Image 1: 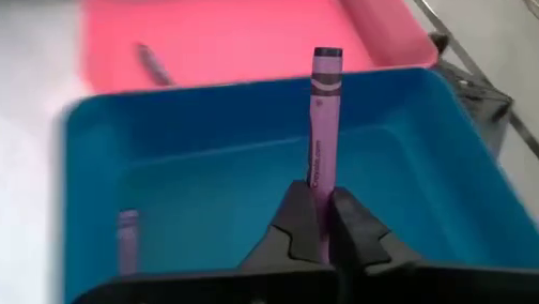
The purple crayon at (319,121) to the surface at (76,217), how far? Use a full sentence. The purple crayon at (319,121) and the surface at (76,217) are 14.2 centimetres apart.
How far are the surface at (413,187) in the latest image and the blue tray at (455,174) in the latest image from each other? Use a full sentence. Taking depth into account, the surface at (413,187) in the latest image and the blue tray at (455,174) in the latest image are 3.8 centimetres apart.
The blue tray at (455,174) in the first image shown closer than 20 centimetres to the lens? no
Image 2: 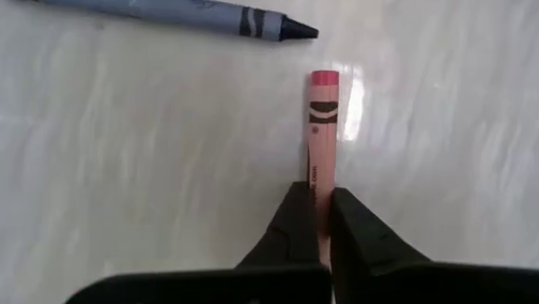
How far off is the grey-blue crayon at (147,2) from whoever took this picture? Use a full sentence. The distance between the camera and the grey-blue crayon at (147,2) comes out to 8.4 centimetres.
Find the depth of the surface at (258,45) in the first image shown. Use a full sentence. From the lens, the surface at (258,45) in the first image shown is about 35.6 centimetres away.
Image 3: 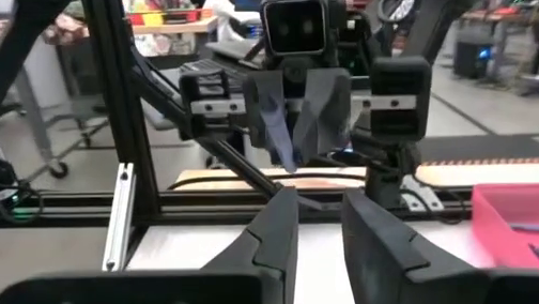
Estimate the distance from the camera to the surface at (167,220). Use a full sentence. In camera coordinates, the surface at (167,220) has a depth of 53.1 centimetres.
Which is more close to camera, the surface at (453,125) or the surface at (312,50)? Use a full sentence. Between the surface at (453,125) and the surface at (312,50), the one that comes first in depth is the surface at (312,50).
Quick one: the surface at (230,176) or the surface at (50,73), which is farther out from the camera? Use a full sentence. Between the surface at (50,73) and the surface at (230,176), the one lying at greater depth is the surface at (50,73).
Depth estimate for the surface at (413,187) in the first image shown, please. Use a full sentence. From where the picture was taken, the surface at (413,187) in the first image shown is about 28.4 centimetres away.
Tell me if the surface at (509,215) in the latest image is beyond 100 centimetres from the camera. no
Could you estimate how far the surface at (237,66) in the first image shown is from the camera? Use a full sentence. Along the camera's viewing axis, the surface at (237,66) in the first image shown is 33.5 centimetres out.
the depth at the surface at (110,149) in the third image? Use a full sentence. Seen from the camera, the surface at (110,149) in the third image lies at a depth of 282.0 centimetres.
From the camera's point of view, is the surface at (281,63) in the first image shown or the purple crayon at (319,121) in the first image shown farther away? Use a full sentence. Of the two, the purple crayon at (319,121) in the first image shown and the surface at (281,63) in the first image shown, the farther is the surface at (281,63) in the first image shown.
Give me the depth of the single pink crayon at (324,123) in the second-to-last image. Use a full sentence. The camera is separated from the single pink crayon at (324,123) in the second-to-last image by 9.4 centimetres.
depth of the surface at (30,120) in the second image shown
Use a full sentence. The surface at (30,120) in the second image shown appears at a camera distance of 8.5 centimetres.
